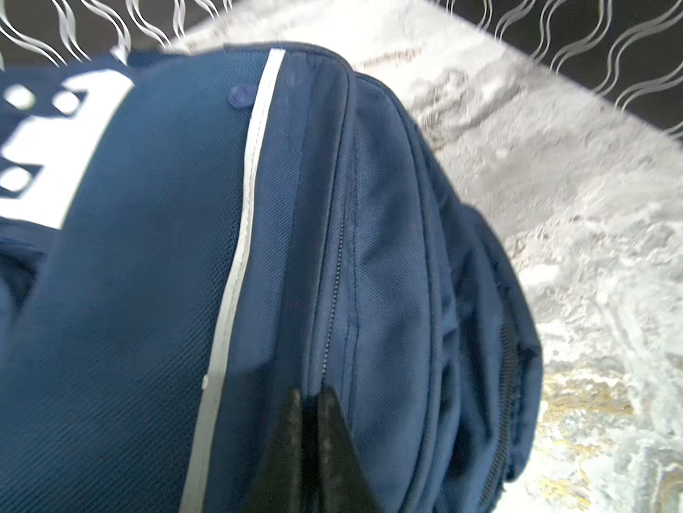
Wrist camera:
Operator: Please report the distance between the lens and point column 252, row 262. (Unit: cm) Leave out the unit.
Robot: 12.0
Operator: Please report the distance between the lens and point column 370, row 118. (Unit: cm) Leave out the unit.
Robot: 14.6
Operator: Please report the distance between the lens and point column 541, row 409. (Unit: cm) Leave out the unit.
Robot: 21.4
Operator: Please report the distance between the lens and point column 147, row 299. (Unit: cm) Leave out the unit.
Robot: 12.0
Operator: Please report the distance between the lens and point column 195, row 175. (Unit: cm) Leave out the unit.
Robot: 13.9
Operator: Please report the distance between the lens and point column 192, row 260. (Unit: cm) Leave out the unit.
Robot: 12.4
